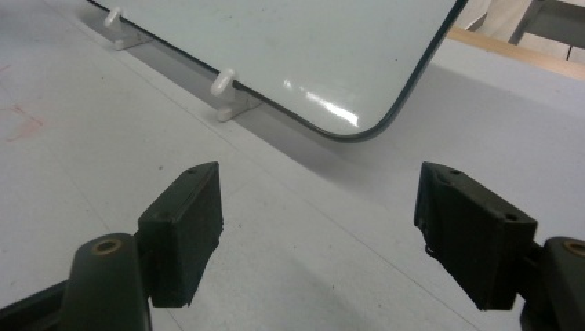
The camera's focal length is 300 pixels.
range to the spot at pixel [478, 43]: 15.0in
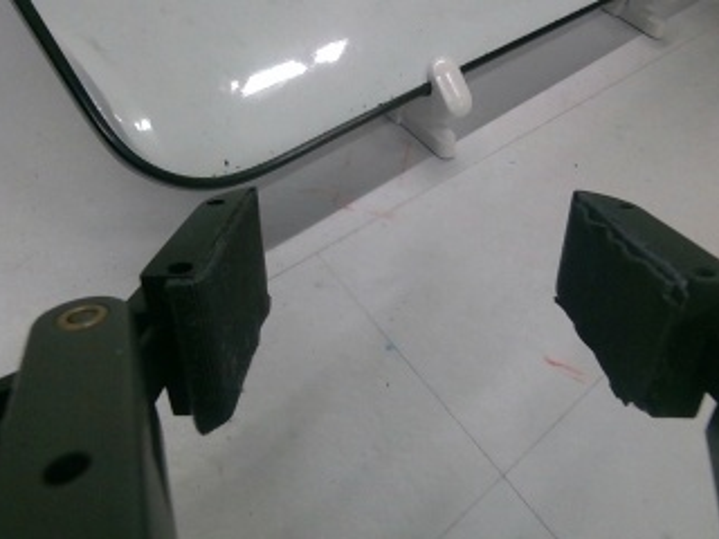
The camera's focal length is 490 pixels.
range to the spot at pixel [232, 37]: 5.7in
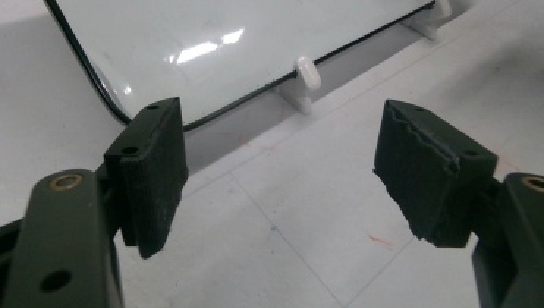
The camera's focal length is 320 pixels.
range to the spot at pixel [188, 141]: 7.6in
